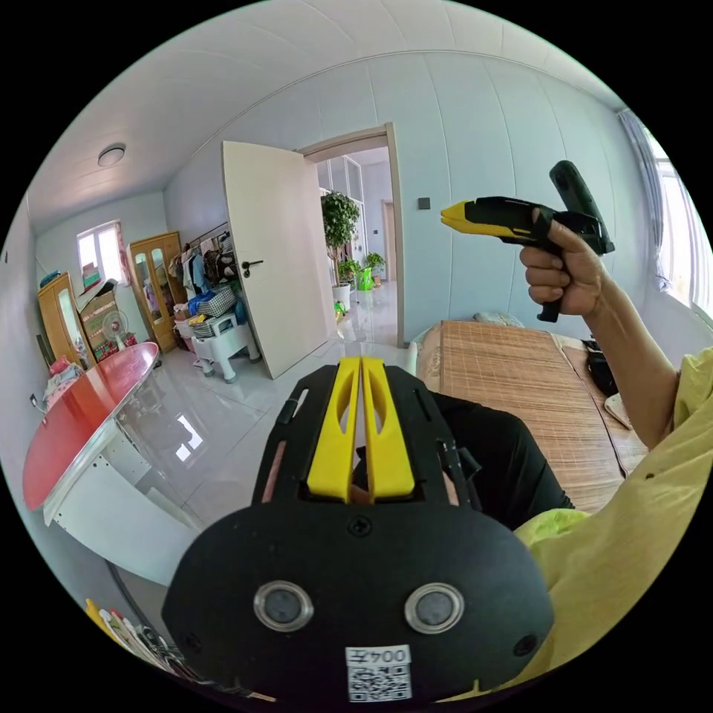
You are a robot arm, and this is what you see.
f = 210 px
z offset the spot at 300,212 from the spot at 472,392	0.96 metres.
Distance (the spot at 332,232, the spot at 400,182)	1.27 metres.
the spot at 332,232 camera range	2.34 metres.
